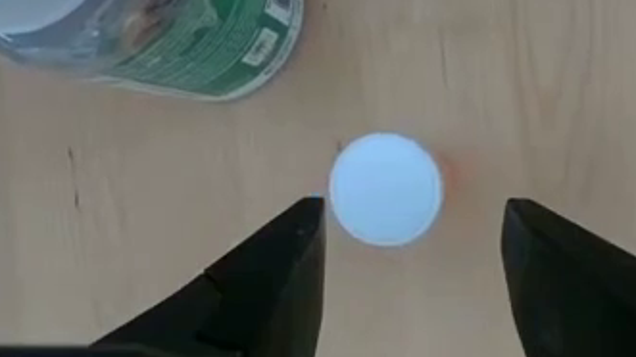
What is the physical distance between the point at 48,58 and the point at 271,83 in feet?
0.297

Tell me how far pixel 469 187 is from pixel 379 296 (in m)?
0.047

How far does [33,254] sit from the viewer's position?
0.240m

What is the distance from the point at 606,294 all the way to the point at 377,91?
0.468ft

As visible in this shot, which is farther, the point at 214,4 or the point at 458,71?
the point at 458,71

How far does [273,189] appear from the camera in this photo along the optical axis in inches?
8.49

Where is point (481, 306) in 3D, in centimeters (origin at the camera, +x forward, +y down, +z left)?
(19.9, 4.0, -5.2)

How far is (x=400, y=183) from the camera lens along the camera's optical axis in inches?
5.65

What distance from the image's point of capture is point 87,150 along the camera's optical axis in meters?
0.234

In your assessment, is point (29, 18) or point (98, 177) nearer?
point (29, 18)

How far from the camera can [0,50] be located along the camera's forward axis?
13.5cm

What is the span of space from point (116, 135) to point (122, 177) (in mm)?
16

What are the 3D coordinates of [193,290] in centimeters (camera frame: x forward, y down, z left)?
(7.5, 1.3, 1.4)

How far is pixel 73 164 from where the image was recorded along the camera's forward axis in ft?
0.772

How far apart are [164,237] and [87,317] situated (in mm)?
43

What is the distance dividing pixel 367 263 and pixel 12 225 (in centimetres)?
13.6

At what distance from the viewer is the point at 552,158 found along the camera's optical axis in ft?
0.629

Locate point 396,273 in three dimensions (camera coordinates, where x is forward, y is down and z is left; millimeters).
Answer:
(206, 31, -26)

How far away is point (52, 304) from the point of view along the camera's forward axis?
0.784ft

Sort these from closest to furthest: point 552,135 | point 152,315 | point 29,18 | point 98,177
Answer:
point 152,315 → point 29,18 → point 552,135 → point 98,177

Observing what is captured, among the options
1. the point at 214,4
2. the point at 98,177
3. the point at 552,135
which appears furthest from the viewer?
the point at 98,177

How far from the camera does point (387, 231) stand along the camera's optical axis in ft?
0.474

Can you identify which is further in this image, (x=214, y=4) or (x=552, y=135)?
(x=552, y=135)
